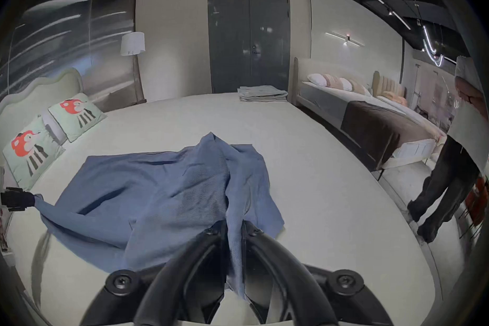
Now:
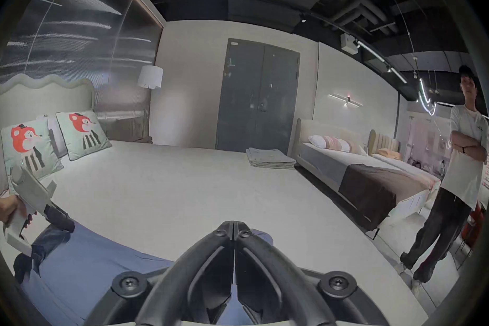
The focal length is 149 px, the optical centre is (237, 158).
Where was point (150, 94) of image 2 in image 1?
[137, 62]
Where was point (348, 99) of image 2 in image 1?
[347, 38]
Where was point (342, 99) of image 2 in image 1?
[341, 38]
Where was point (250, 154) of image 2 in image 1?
[240, 91]
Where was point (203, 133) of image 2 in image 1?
[198, 86]
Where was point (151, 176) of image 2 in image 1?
[143, 128]
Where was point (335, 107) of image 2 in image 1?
[334, 46]
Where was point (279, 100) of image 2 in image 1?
[272, 41]
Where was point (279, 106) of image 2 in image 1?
[273, 47]
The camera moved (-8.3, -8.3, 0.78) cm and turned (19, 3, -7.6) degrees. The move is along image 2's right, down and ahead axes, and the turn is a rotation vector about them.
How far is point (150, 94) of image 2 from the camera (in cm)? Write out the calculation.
Match in image 1: (137, 62)
Lens distortion: too large to triangulate
Depth by eye ≈ 236.6 cm
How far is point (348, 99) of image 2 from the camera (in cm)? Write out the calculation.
Match in image 1: (347, 38)
Lens distortion: too large to triangulate
Depth by eye ≈ 265.2 cm
